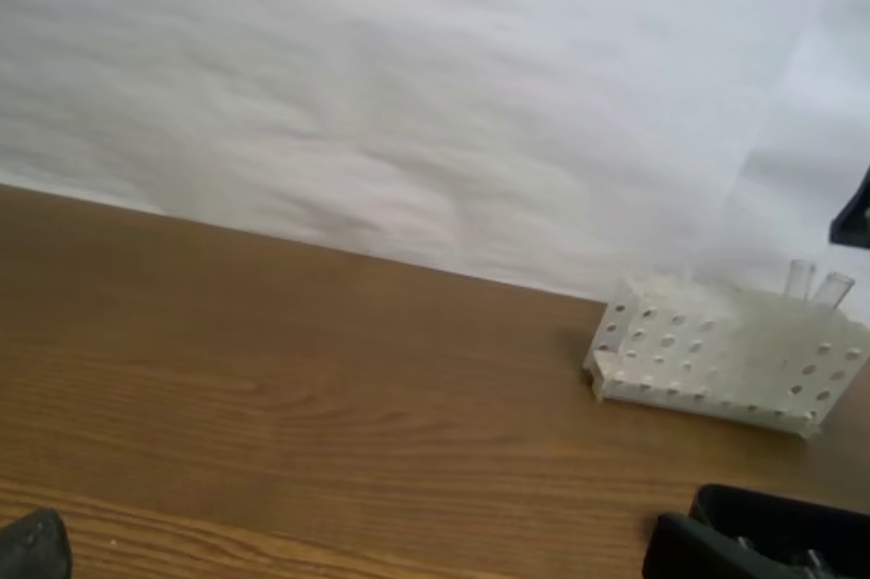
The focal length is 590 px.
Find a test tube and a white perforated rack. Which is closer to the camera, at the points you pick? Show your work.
Test tube: pixel (797, 271), depth ≈ 59.7 cm
White perforated rack: pixel (721, 349), depth ≈ 45.1 cm
Comparison: 45.1 < 59.7
Answer: white perforated rack
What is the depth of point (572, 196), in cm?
58.6
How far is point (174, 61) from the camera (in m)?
0.555
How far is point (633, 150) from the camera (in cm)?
56.0
